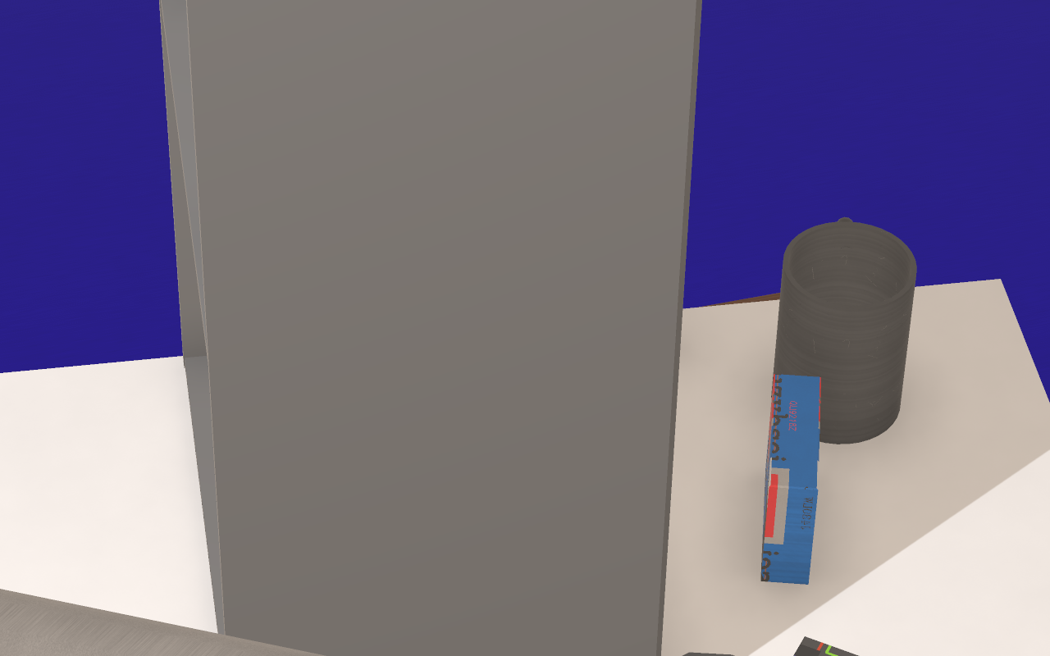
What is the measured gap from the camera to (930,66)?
365.7cm

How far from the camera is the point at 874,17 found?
371.8 centimetres

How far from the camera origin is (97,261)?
340.0 centimetres

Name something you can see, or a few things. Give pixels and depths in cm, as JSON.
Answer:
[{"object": "box", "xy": [791, 479], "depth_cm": 183.0}]

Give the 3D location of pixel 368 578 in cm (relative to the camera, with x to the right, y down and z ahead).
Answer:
(-7.6, 12.3, 169.6)

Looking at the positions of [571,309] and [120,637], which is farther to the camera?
[571,309]

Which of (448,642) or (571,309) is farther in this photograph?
(448,642)

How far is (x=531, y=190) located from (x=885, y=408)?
0.46 meters

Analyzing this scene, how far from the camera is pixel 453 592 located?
171.2 centimetres

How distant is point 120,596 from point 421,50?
0.49 metres

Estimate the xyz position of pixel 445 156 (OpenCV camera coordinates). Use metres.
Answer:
(-0.035, -0.076, 1.525)

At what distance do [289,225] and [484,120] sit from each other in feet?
0.33

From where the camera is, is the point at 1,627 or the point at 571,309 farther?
the point at 571,309

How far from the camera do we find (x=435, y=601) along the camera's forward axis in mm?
1714

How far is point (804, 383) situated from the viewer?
6.188 feet

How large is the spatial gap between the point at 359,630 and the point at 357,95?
13.25 inches

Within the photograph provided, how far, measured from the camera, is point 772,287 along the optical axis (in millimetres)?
3389

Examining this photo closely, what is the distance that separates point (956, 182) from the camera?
351.4 cm
